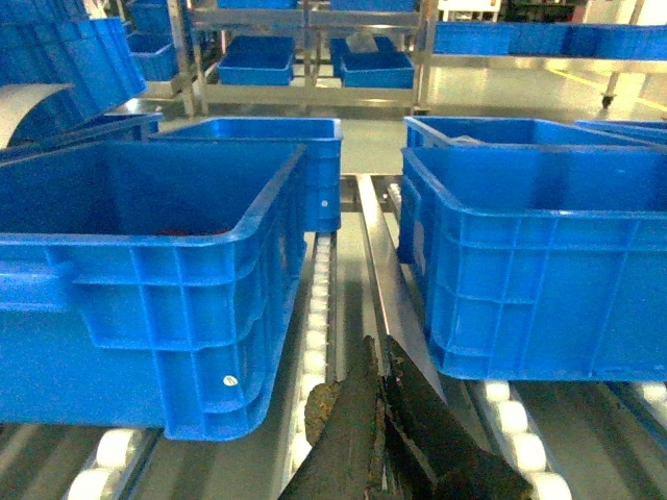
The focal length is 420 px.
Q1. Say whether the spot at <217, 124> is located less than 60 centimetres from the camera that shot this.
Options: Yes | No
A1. No

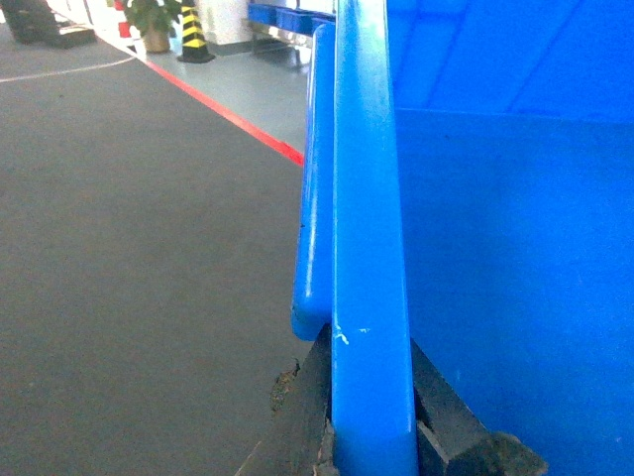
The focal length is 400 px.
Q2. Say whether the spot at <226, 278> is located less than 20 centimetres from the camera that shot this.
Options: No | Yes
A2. No

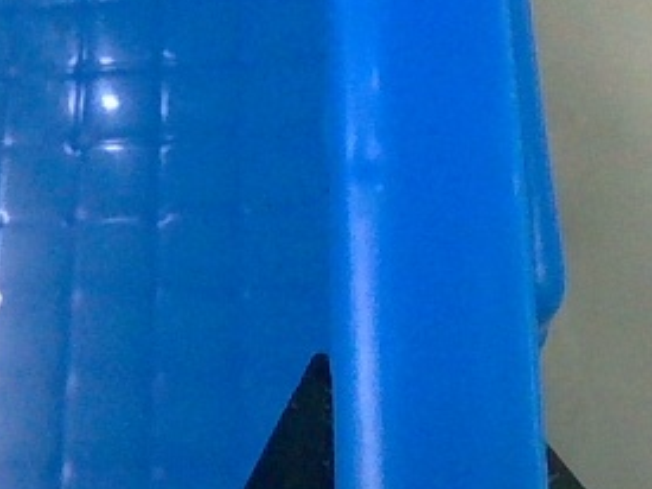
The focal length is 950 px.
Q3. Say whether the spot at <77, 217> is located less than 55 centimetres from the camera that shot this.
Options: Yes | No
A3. Yes

